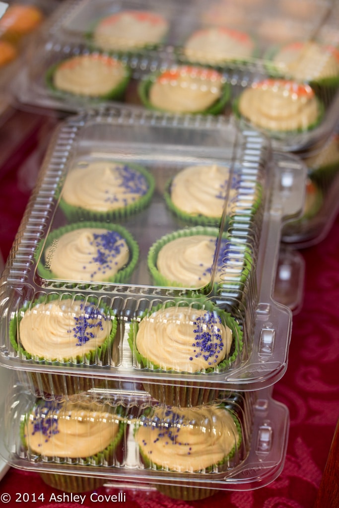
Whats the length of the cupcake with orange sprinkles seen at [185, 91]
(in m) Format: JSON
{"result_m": 0.079}
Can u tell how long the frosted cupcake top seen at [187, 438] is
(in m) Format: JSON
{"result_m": 0.063}
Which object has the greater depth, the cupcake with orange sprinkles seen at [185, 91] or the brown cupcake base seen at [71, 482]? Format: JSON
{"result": "cupcake with orange sprinkles"}
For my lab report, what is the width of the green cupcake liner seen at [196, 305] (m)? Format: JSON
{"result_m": 0.068}
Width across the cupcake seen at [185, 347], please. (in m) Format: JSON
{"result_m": 0.065}
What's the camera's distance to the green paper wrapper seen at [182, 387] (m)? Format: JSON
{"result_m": 0.597}
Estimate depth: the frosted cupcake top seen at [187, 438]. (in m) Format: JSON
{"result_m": 0.610}
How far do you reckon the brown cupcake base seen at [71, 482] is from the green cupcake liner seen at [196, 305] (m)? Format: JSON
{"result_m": 0.146}
